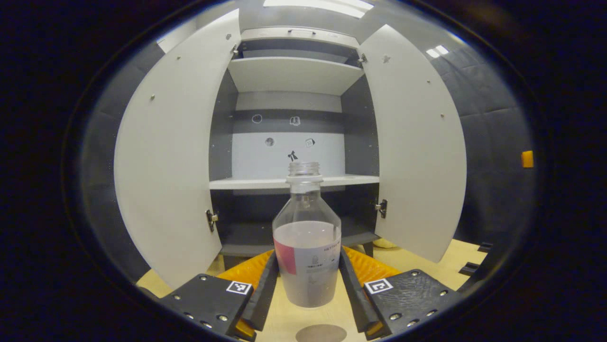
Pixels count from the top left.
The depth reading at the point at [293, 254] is 0.108 m.
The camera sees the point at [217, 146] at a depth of 0.432 m.
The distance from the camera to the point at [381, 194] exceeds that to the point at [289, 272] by 0.299 m.
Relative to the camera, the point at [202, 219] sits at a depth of 0.274 m.
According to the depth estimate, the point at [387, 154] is 0.389 m from the camera.
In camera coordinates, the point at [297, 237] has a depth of 0.110 m.
